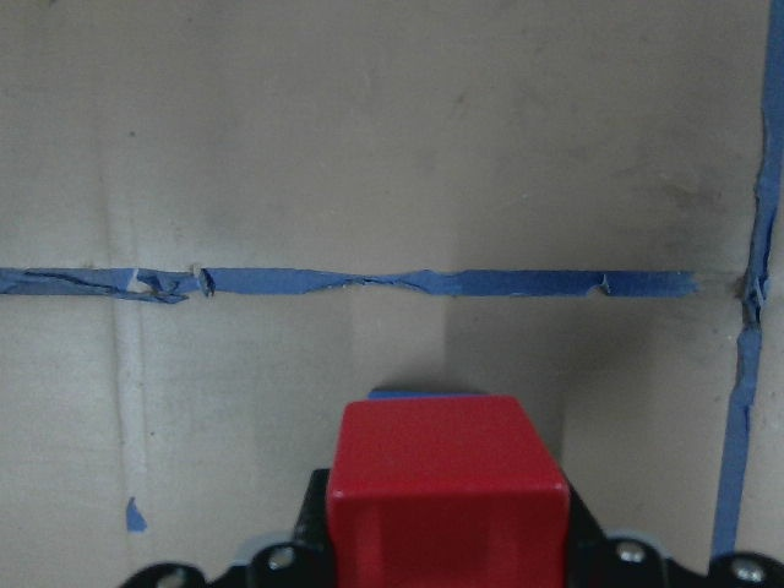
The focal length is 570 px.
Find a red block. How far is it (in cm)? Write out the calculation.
Pixel: (447, 493)
Endpoints: (327, 491), (567, 491)
Span in the image = 567 − 327 = 240 px
True span ≈ 4.9 cm
Depth = focal length × true span ÷ span in the image = 570 × 4.9 ÷ 240 = 11.6 cm
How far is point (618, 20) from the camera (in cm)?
19.9
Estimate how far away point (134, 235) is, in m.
0.211
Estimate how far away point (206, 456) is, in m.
0.226
